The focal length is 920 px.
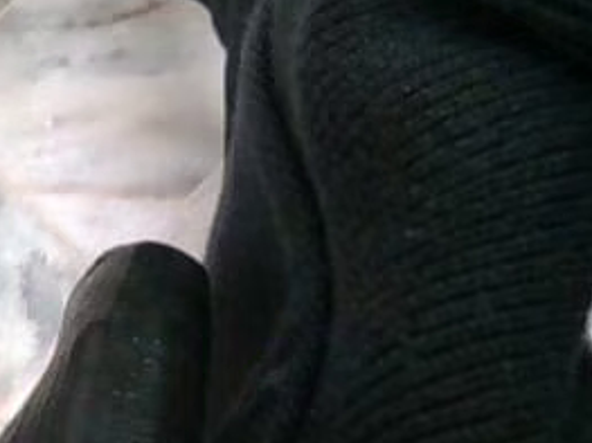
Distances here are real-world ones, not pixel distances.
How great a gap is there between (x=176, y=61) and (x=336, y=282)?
2.879 feet

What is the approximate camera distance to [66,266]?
31.79 inches

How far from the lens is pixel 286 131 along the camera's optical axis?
0.068 m

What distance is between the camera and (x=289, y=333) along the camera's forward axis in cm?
6.3

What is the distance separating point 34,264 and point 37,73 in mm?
213

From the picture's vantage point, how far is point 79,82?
90.1 centimetres

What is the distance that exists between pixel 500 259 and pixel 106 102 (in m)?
0.865

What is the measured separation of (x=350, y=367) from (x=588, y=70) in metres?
0.025

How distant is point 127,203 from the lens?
0.839m

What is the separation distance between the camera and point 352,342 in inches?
2.32

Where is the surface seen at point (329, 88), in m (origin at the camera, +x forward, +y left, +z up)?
(0.062, -0.002, 0.009)

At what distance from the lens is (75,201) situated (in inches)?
33.03

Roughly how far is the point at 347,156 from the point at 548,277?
0.049 feet

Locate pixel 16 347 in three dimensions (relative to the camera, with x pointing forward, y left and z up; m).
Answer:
(0.774, 0.241, -0.109)

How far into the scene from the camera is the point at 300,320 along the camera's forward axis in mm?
63

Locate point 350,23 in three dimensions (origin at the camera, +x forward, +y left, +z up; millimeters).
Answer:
(62, -4, 13)

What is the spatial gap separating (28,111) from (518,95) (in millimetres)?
877

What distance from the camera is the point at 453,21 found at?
0.060 m
